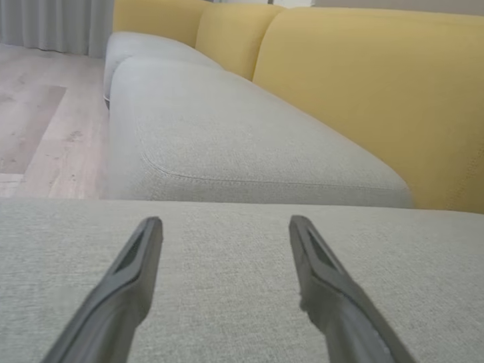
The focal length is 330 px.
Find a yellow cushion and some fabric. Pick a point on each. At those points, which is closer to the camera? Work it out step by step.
Yellow cushion: pixel (462, 93), depth ~ 61.4 cm
Fabric: pixel (211, 141), depth ~ 54.3 cm
Depths: 54.3 < 61.4
Closer to the camera: fabric
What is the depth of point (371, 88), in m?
0.826
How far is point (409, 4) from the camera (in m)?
1.080
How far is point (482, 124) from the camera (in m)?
0.585
